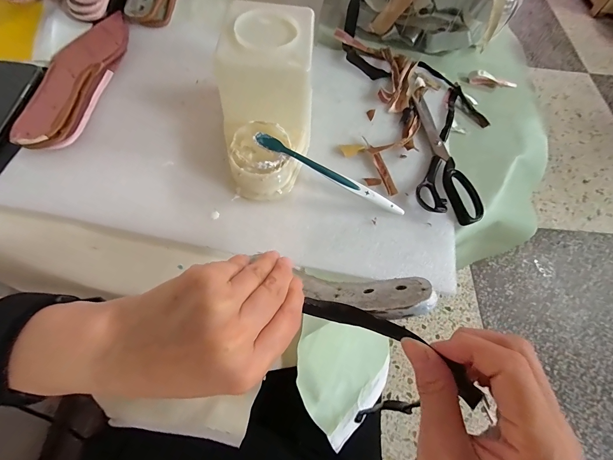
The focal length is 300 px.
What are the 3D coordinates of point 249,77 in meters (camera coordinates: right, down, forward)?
(-0.058, -0.156, 0.308)

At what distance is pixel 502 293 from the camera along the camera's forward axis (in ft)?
3.599

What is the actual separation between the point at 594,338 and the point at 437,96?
1.151 meters

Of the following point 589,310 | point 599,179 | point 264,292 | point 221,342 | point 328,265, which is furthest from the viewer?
point 599,179

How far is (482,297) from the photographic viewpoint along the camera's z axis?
1085 millimetres

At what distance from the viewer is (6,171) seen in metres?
0.334

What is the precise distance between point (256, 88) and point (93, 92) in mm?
233

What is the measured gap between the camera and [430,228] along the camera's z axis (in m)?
0.354

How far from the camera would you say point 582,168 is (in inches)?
54.98

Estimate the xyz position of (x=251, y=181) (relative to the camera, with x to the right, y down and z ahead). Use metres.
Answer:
(-0.059, -0.052, 0.326)

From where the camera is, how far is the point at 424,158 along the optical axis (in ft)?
1.296

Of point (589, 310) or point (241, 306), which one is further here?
point (589, 310)

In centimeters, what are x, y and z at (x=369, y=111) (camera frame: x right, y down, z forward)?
(9.1, -17.0, 43.3)

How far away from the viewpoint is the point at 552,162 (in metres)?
1.410

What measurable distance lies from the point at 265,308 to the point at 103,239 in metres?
0.250

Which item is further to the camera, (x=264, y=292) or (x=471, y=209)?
(x=471, y=209)

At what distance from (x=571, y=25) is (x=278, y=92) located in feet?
8.870

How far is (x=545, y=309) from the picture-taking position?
108.1cm

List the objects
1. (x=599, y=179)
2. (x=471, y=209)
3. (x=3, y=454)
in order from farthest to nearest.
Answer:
(x=599, y=179) > (x=3, y=454) > (x=471, y=209)

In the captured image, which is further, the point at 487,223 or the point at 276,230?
the point at 487,223

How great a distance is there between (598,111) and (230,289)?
7.273ft

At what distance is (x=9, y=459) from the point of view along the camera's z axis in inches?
26.00

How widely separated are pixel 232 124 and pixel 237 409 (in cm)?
34.0
